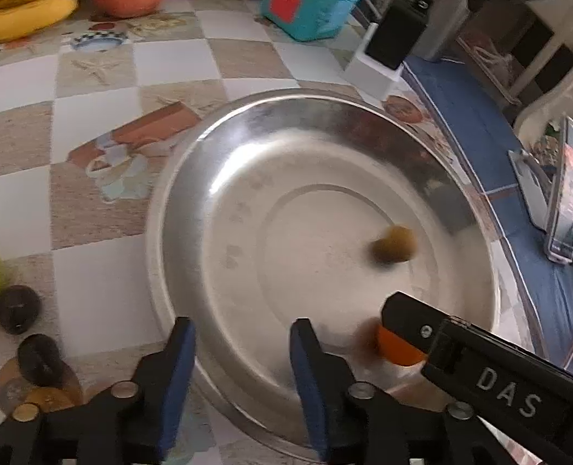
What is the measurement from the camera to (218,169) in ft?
0.650

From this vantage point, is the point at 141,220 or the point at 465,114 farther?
the point at 465,114

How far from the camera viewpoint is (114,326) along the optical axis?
0.502 feet

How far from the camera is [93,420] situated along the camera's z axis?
0.059 meters

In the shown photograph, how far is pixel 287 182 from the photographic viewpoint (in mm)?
224

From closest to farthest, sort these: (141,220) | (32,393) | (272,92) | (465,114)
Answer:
(32,393), (141,220), (272,92), (465,114)

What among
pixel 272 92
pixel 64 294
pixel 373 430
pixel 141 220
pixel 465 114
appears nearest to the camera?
pixel 373 430

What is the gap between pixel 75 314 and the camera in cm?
14.8

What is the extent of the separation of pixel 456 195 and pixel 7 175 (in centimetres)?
32.3

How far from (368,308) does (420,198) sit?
0.103 meters

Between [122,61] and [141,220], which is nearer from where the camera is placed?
[141,220]

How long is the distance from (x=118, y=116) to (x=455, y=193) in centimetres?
25.7

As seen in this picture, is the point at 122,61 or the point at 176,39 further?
the point at 176,39

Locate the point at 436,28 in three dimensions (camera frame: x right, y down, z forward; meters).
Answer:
(0.218, -0.279, 0.372)

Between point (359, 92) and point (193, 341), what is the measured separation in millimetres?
279

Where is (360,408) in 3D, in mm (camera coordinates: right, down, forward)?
(19, 42, 72)

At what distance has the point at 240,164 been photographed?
0.691 ft

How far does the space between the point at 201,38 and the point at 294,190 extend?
0.176 m

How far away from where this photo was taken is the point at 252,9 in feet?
1.049

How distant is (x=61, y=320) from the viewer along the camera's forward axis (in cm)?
14.4

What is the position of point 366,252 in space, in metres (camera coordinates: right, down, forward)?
(0.054, 0.013, 0.223)

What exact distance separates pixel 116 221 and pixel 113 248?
0.054 feet

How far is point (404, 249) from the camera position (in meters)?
0.211
